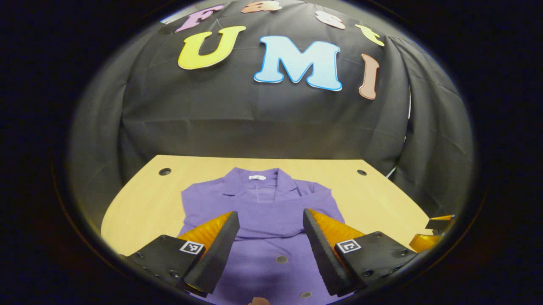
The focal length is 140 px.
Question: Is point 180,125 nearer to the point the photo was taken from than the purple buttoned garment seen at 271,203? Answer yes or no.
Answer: No

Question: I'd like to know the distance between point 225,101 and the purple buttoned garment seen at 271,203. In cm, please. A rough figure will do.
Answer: 49

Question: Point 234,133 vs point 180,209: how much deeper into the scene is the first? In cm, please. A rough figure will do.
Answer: 30

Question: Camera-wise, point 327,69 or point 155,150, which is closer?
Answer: point 327,69

